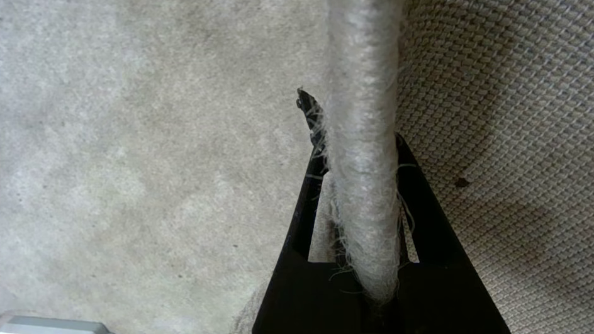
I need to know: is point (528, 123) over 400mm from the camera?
No
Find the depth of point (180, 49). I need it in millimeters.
291
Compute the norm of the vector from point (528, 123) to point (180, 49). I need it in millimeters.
227
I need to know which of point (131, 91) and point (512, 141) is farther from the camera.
point (131, 91)
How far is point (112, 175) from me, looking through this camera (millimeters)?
390
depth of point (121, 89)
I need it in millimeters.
330
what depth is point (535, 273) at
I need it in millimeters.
223
